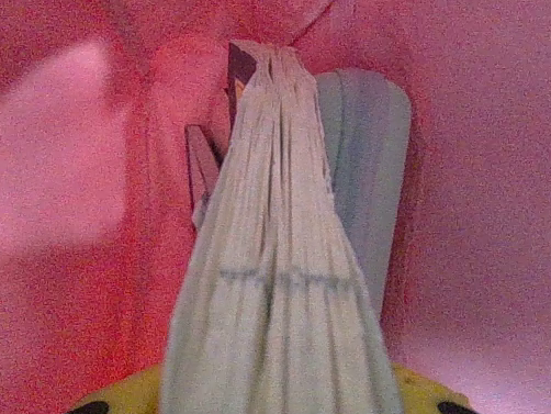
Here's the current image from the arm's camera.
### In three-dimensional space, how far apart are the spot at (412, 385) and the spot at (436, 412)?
roughly 0.3 in

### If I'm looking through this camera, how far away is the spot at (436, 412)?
Approximately 2.4 in.

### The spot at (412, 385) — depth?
2.7 in.

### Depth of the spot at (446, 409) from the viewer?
About 2.5 in.

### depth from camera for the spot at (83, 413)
Depth: 2.4 in.

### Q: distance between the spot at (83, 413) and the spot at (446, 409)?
Estimated: 2.0 in.

